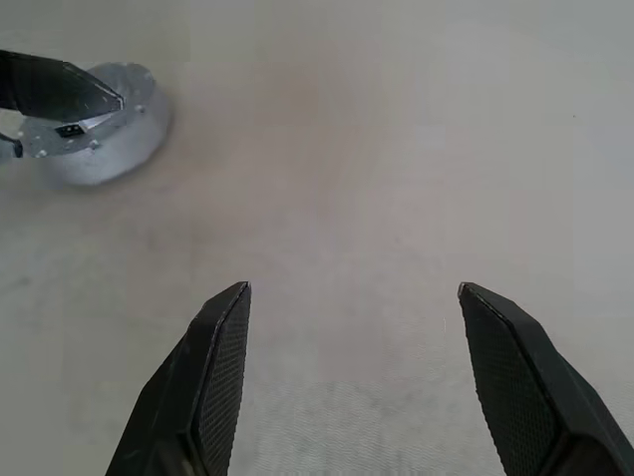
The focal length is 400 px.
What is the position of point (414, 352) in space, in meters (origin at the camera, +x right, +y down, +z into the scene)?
(0.037, 0.044, 0.150)

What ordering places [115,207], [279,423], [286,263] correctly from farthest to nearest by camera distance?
[115,207]
[286,263]
[279,423]

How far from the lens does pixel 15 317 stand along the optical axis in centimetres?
19.6

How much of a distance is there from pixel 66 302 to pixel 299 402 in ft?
0.43

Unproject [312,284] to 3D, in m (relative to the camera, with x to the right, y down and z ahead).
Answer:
(-0.002, 0.021, 0.175)

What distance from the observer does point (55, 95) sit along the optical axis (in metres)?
0.18

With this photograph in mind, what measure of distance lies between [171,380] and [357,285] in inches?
4.34

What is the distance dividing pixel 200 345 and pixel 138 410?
0.01 metres

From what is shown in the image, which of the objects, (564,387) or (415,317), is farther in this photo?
(415,317)

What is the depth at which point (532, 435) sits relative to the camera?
69 mm

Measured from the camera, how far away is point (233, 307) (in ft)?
0.29

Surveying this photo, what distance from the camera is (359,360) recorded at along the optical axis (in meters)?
0.15

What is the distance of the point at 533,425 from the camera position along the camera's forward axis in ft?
0.23

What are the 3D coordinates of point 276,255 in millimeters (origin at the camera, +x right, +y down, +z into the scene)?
(-19, 8, 187)

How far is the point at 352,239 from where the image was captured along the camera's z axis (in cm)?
18.5

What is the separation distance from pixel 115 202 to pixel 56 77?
7.2 centimetres

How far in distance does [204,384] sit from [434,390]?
0.327 ft

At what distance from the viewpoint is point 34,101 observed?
186mm

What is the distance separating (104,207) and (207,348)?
19.1cm

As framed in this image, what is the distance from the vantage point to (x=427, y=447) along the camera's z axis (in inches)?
5.21

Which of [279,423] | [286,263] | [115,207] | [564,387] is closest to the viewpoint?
[564,387]

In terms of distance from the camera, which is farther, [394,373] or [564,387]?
[394,373]
